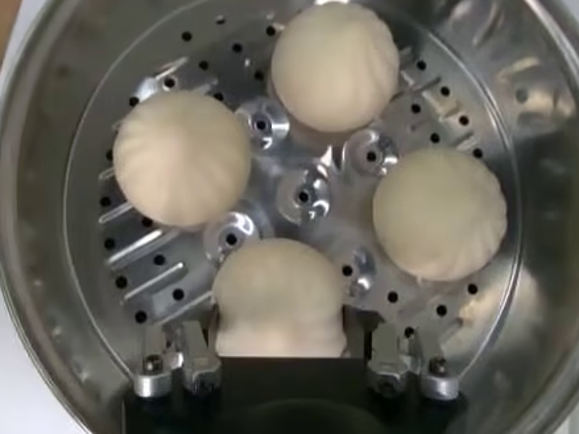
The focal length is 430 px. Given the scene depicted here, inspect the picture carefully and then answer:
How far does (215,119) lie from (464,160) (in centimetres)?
13.4

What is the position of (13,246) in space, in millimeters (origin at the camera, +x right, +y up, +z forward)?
(-120, -13, 179)

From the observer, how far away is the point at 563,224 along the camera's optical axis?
0.228 meters

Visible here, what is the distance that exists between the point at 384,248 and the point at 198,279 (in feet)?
0.366

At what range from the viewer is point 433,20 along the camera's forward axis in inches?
10.37

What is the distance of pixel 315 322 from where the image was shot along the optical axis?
22.8 cm

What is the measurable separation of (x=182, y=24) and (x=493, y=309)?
0.246m

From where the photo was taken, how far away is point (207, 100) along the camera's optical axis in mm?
224

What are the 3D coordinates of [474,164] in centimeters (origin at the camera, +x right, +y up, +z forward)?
(9.8, 2.8, 23.6)

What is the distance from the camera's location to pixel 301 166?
10.24 inches

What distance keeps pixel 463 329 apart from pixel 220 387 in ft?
0.570

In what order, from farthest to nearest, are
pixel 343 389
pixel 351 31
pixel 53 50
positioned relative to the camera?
pixel 351 31
pixel 53 50
pixel 343 389

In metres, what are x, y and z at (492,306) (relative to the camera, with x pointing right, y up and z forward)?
(0.114, -0.051, 0.252)

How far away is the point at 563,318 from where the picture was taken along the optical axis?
0.707ft

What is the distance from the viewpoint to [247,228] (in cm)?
24.9

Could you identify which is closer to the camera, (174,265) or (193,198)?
(193,198)

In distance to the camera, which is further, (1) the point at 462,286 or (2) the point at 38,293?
(1) the point at 462,286

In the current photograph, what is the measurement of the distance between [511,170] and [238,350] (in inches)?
7.27

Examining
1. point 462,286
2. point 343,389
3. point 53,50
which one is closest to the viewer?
point 343,389

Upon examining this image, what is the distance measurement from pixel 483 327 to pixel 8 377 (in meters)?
0.374

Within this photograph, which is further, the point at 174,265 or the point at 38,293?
the point at 174,265

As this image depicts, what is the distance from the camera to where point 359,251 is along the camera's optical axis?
26.7cm

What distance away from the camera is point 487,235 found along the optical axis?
227mm
